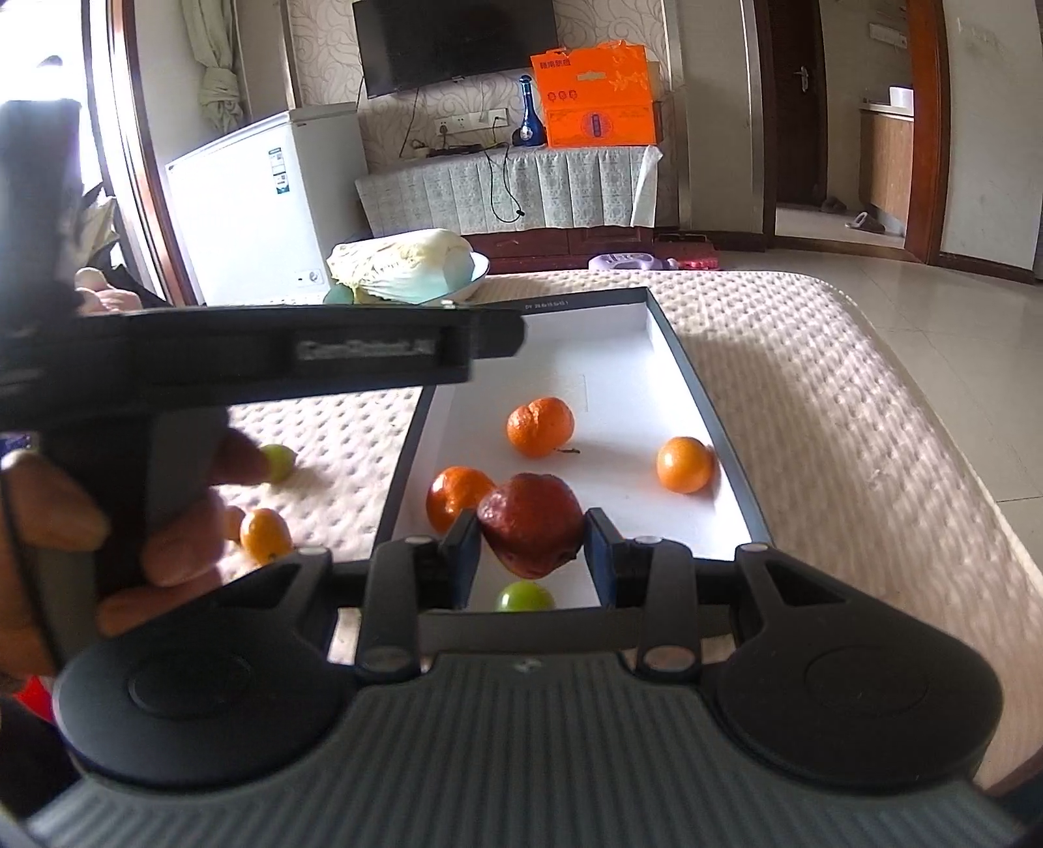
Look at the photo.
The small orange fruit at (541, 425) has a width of 4 centimetres.
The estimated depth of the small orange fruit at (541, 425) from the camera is 28 centimetres.
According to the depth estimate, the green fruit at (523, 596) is 19 centimetres from the camera.
